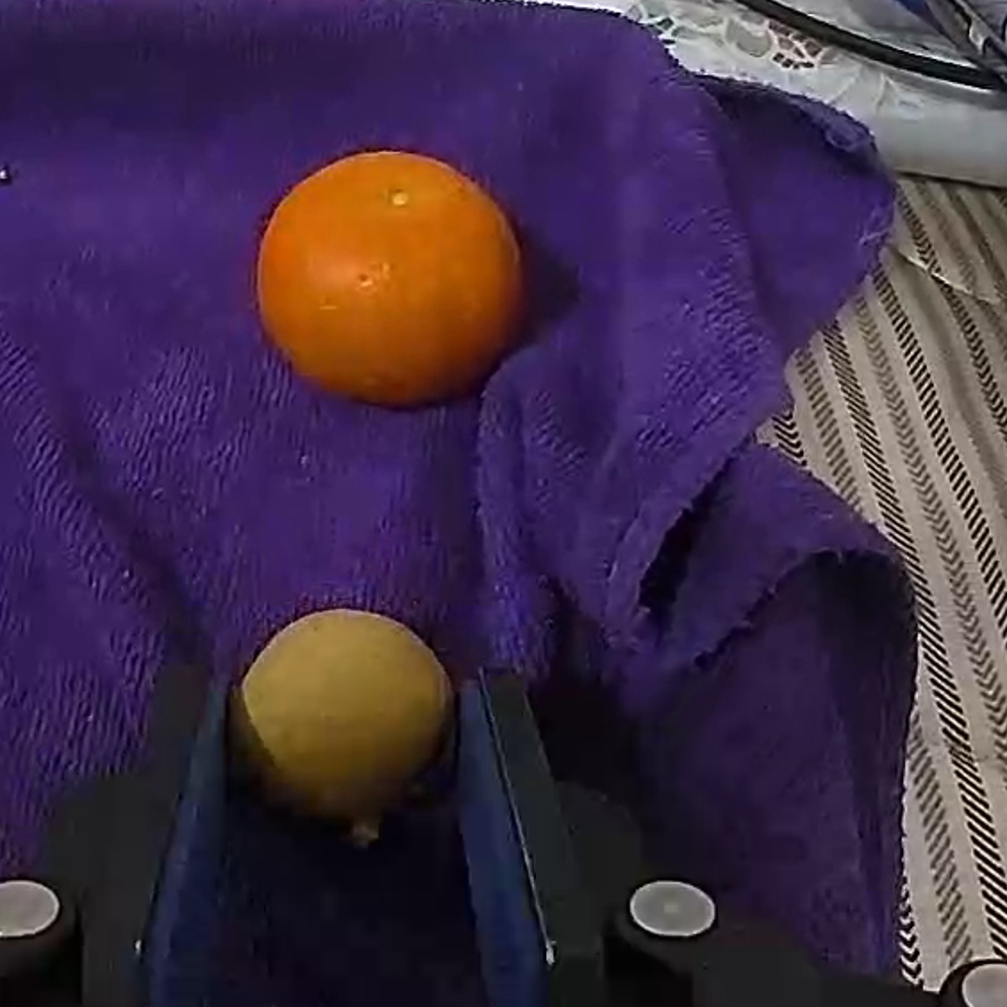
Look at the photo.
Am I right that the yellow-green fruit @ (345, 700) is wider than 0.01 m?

yes

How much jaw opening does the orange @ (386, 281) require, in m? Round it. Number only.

0.04

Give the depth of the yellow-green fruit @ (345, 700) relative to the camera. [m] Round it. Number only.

0.11

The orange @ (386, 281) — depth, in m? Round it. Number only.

0.15

